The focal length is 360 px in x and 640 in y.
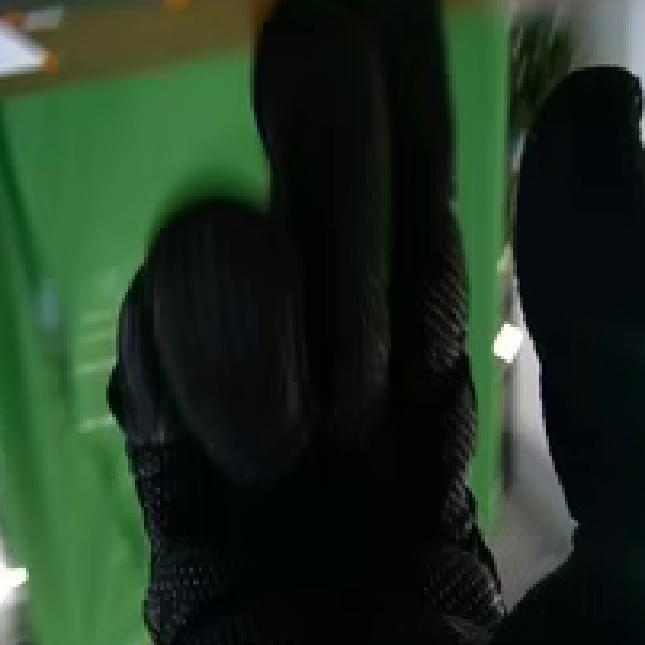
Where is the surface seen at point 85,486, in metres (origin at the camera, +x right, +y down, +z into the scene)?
(-0.830, 0.322, 1.243)

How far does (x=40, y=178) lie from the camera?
1.131m

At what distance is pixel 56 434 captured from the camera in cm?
120.5

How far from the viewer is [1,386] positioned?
115.0 centimetres

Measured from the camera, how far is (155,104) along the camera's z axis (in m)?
1.168

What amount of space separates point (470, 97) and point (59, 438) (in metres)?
1.489

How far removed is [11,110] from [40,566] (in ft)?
2.786

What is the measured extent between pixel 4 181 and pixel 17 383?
0.364m

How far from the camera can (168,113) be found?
3.869 feet

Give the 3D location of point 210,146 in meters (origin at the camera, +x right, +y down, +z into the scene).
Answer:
(-0.380, -0.335, 1.218)

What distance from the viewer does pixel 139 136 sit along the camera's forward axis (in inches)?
46.13

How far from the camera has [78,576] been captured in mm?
1259

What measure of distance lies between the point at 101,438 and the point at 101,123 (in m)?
0.597

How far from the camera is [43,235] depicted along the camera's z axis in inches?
45.24

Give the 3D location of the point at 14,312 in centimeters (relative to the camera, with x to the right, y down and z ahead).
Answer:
(-99.3, -1.8, 114.4)

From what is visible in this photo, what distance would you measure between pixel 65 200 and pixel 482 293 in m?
1.378

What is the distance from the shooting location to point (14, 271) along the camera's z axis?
1.136 m

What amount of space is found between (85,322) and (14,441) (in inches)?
12.30
